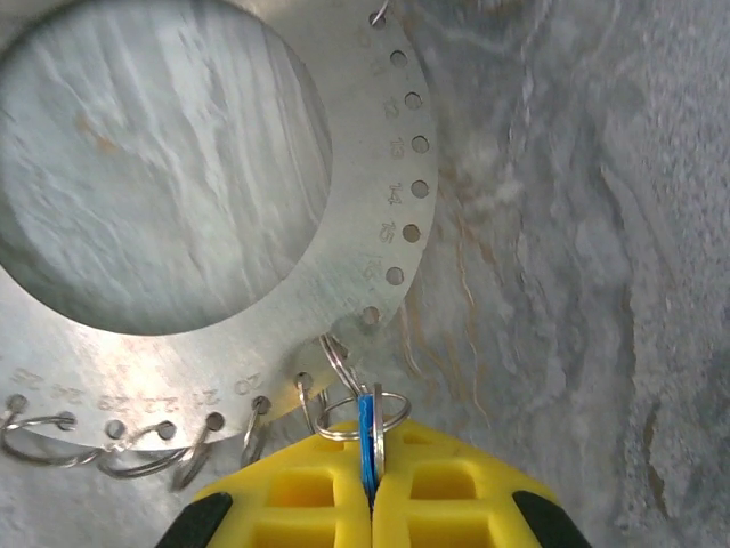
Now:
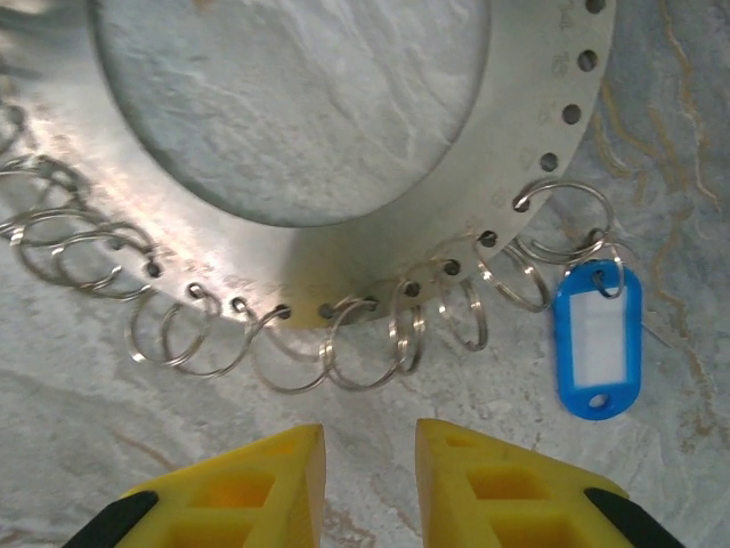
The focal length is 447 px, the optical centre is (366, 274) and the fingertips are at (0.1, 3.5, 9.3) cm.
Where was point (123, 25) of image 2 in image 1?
[25, 141]
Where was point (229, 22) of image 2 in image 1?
[122, 167]
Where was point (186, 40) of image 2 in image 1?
[78, 168]
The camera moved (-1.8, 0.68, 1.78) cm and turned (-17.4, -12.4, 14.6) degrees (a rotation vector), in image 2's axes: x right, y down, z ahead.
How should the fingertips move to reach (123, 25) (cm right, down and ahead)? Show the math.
In image 1: (25, 141)
Lens distortion: small
Without the rotation = (25, 141) rotated by (17.4, 12.4, -14.6) degrees = (94, 89)
Parallax in y = 89 - 25 = 64 px
Pixels from centre = 89 - 274 = -185 px
Depth = (focal length · move down - pixels from centre · move ahead) / parallax = (447 · 0.68 - (-185) · 1.78) / 64 = (303.96 - (-329.3)) / 64 = 633.26 / 64 = 9.9 cm
Right of the camera = (x - centre x) · depth / focal length = (123 - 366) · 9.9 / 447 = -5.4 cm
Down from the camera = (y - centre y) · depth / focal length = (25 - 274) · 9.9 / 447 = -5.5 cm
From the fingertips = (right, down, depth) - fingertips = (-5.4, -5.5, 9.9) - (0.1, 3.5, 9.3) = (-5.5, -9.0, 0.6) cm
Is that point where the fingertips would close? no
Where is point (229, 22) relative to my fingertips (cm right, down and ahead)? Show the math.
In image 1: (122, 167)
Lens distortion: small
Without the rotation = (122, 167) rotated by (17.4, 12.4, -14.6) degrees = (183, 85)
Parallax in y = 85 - 22 = 63 px
Pixels from centre = 85 - 274 = -189 px
Depth = (focal length · move down - pixels from centre · move ahead) / parallax = (447 · 0.68 - (-189) · 1.78) / 63 = (303.96 - (-336.42)) / 63 = 640.38 / 63 = 10.2 cm
Right of the camera = (x - centre x) · depth / focal length = (229 - 366) · 10.2 / 447 = -3.1 cm
Down from the camera = (y - centre y) · depth / focal length = (22 - 274) · 10.2 / 447 = -5.8 cm
From the fingertips = (right, down, depth) - fingertips = (-3.1, -5.8, 10.2) - (0.1, 3.5, 9.3) = (-3.2, -9.3, 0.9) cm
Is that point where the fingertips would close? no
